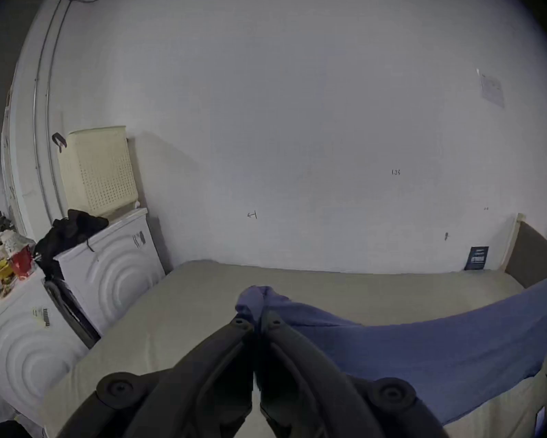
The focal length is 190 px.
the spot at pixel (x=407, y=130) distance to camera = 628 mm
real distance the spot at pixel (x=240, y=197) to the olive-beige bed at (x=320, y=287) = 539 mm
closer one (the spot at pixel (x=344, y=118), the spot at pixel (x=146, y=346)) = the spot at pixel (x=146, y=346)
cream basket (x, y) = (x=100, y=168)
